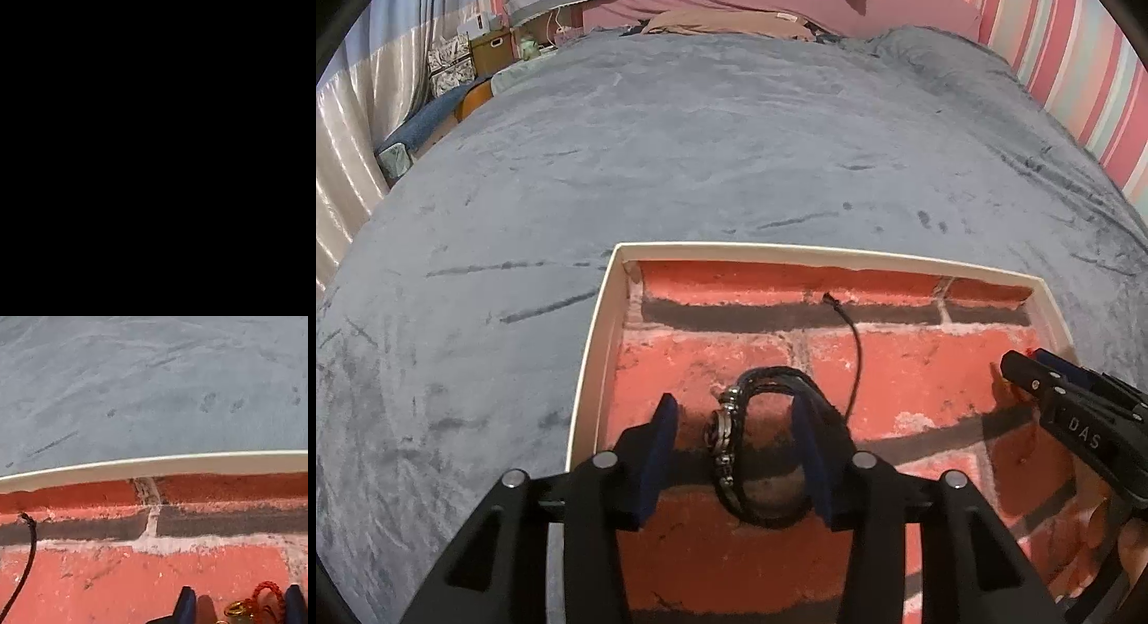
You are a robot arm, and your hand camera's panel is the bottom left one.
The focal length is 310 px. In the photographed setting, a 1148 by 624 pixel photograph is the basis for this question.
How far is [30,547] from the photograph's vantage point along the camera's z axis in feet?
0.600

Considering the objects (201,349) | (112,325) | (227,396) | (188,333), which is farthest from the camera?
(112,325)

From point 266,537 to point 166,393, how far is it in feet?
0.481

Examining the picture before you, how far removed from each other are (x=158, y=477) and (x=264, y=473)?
54 mm

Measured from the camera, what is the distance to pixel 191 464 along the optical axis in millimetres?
151

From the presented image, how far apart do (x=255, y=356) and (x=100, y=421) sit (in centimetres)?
14.4

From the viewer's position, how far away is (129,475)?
0.165 metres

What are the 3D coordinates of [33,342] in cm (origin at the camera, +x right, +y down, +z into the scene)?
(-22.2, -22.5, 48.2)

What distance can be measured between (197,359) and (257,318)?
111 millimetres

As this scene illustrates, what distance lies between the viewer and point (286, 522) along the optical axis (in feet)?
0.470

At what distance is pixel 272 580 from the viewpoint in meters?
0.126

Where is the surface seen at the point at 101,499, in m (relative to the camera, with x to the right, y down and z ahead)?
(-0.031, 0.017, 0.181)

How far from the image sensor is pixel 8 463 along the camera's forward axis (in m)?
0.258

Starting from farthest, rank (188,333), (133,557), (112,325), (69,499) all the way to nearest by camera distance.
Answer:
1. (112,325)
2. (188,333)
3. (69,499)
4. (133,557)

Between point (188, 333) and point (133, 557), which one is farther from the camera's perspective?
point (188, 333)

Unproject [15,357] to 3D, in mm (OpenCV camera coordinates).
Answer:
(-241, -190, 460)

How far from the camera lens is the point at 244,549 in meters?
0.141

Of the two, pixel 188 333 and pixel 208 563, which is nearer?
pixel 208 563

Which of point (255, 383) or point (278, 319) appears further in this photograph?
point (278, 319)

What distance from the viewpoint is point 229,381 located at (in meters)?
0.234

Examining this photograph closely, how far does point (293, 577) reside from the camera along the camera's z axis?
0.124 meters

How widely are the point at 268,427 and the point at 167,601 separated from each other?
0.126 m

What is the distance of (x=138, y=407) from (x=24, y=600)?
160mm
